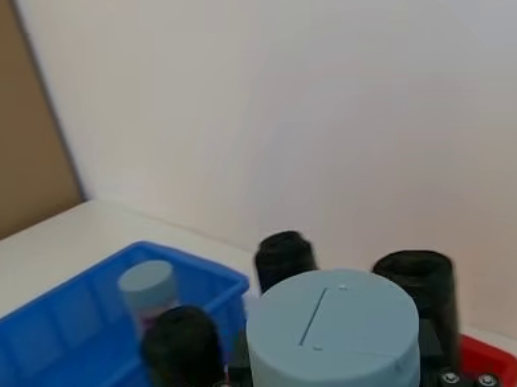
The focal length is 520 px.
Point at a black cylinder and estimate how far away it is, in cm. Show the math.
Location: (287, 255)
Edge pixels: (258, 268), (311, 244)
Size in the image = √((311 - 258)² + (268 - 244)²) = 58 px
Physical size ≈ 3.8 cm
Distance from the camera = focal length · physical size / size in the image = 520 · 3.8 / 58 = 34.1 cm
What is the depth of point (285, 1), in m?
0.469
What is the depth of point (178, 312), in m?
0.286
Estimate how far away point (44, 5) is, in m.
0.728
